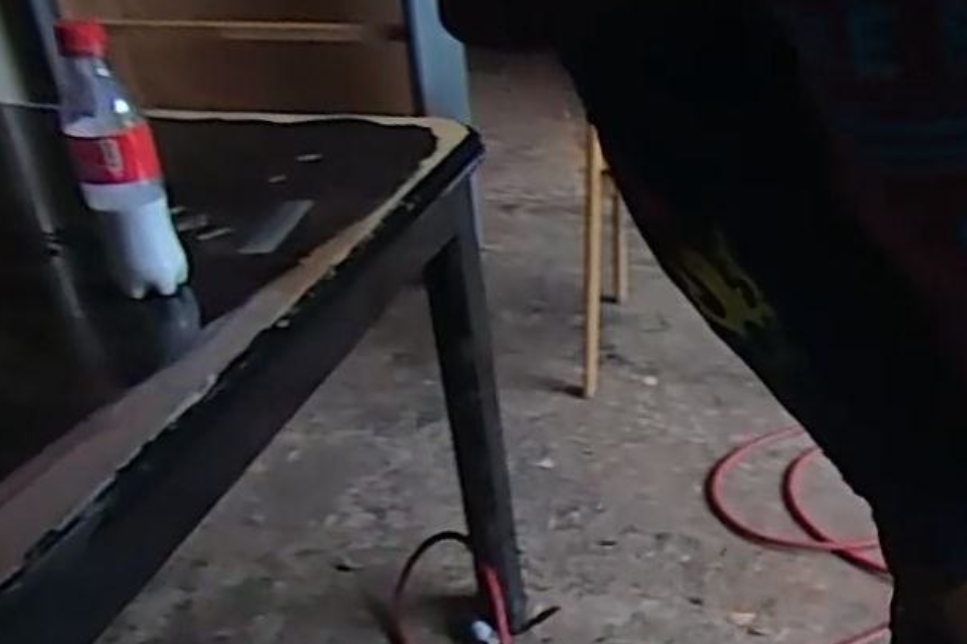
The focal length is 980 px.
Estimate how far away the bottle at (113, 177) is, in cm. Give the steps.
Opposite edges: (73, 19), (157, 297)
Actual span ≈ 21.2 cm
Span in pixels = sqrt((157 - 73)^2 + (297 - 19)^2) = 290 px
Depth = focal length * actual span / span in pixels = 980 * 21.2 / 290 = 71.6 cm
